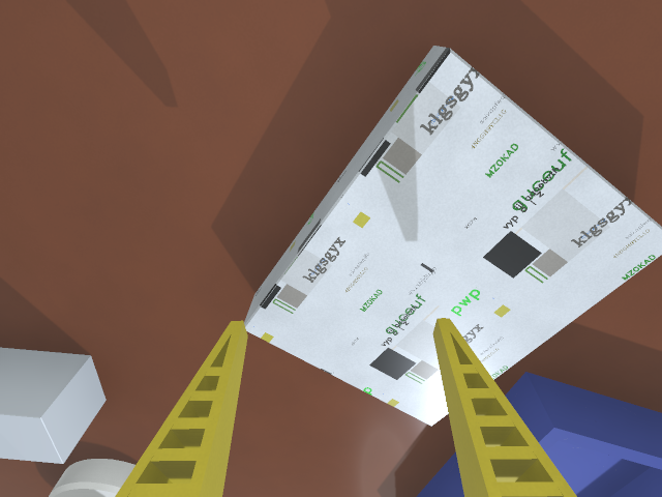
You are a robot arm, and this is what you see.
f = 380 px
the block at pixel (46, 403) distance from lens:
7.8 in.
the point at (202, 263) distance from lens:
7.5 in.
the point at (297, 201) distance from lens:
6.8 in.
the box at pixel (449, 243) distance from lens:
5.8 in.
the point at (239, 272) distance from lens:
7.6 in.
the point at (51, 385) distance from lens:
8.2 in.
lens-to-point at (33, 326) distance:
8.6 in.
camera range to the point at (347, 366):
7.2 in.
